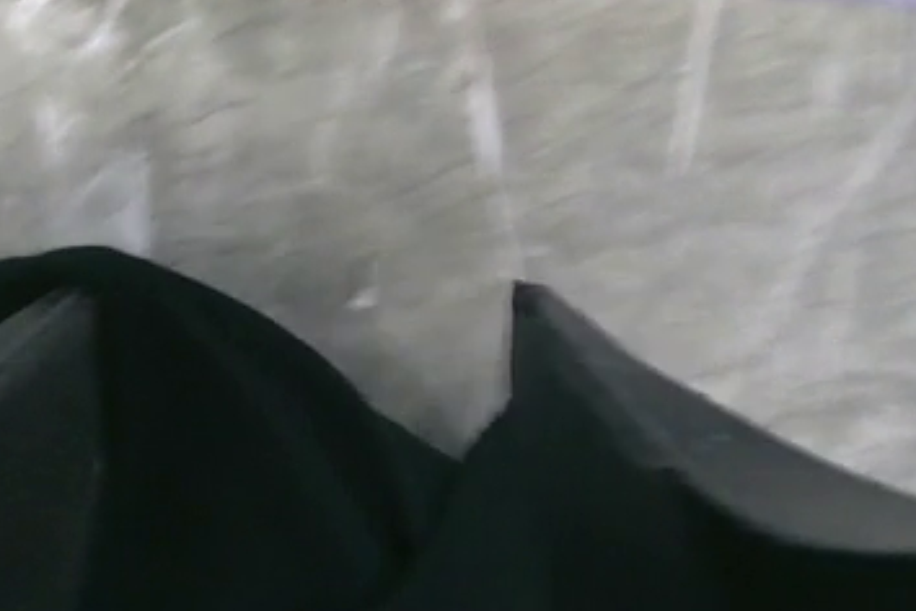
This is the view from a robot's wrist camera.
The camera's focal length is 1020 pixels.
Q1. I need the approach-axis distance from the fingertips to the t-shirt at pixel <229, 485>. Answer in cm. Tell me briefly.
A1. Still 1.2 cm.

Q2. Determine whether the t-shirt at pixel <229, 485> is positioned to the right of the gripper in the frame.
A2. No.

